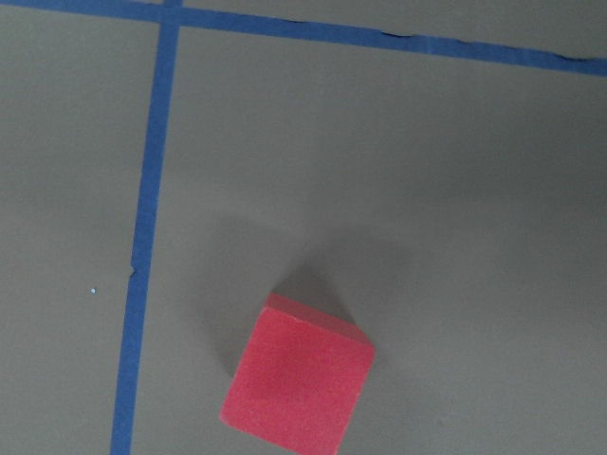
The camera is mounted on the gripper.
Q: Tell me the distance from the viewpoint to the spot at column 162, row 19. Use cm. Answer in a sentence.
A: Seen from the camera, the spot at column 162, row 19 lies at a depth of 22.9 centimetres.
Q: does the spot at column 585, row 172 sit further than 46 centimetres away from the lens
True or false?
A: false
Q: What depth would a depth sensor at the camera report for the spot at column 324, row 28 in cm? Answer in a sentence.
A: In camera coordinates, the spot at column 324, row 28 has a depth of 23.2 centimetres.
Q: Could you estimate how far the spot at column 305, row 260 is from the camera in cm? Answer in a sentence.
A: Seen from the camera, the spot at column 305, row 260 lies at a depth of 22.8 centimetres.
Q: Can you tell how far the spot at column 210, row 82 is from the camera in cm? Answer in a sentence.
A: The spot at column 210, row 82 sits 22.9 centimetres from the camera.
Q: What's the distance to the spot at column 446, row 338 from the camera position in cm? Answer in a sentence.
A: In camera coordinates, the spot at column 446, row 338 has a depth of 23.0 centimetres.
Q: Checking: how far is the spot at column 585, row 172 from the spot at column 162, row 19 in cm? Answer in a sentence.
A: From the spot at column 585, row 172 to the spot at column 162, row 19 it is 23.8 centimetres.
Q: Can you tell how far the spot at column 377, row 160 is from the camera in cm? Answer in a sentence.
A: The depth of the spot at column 377, row 160 is 23.2 centimetres.
